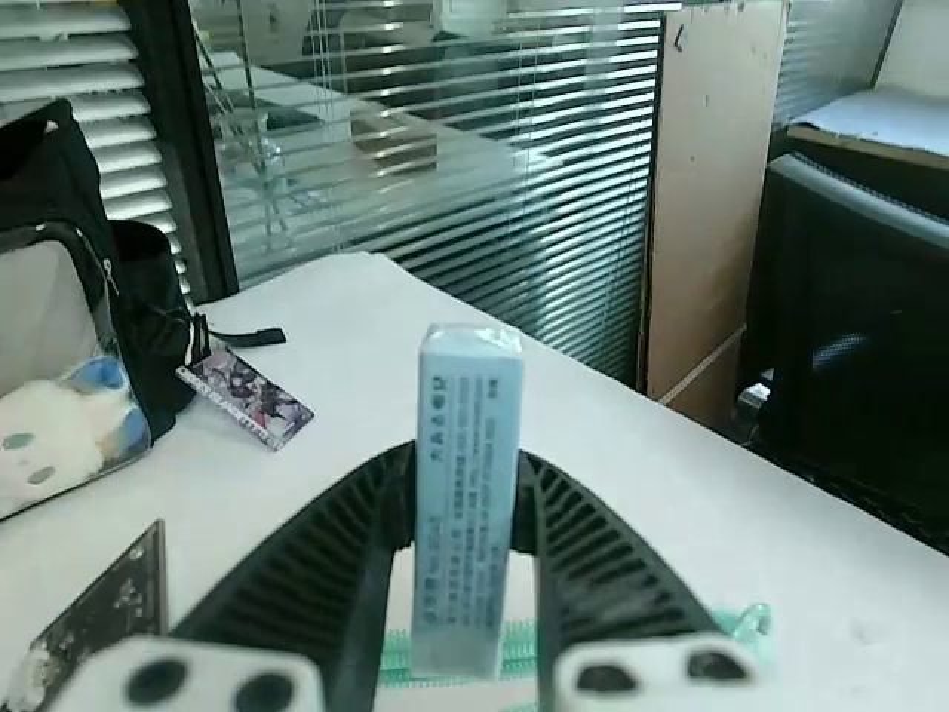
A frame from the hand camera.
**Question:** Along the viewing direction, how far away is the eraser @ (467,503)? In inches, please. Just the number.
**Answer:** 4.8

**Question:** Order the small card @ (243,387) and the soft toy @ (60,422) by distance to the camera: which is closest?
**Answer:** soft toy

**Question:** Along whichever side is longest, how long is the small card @ (243,387)? In inches, please. Just the number.
**Answer:** 4.2

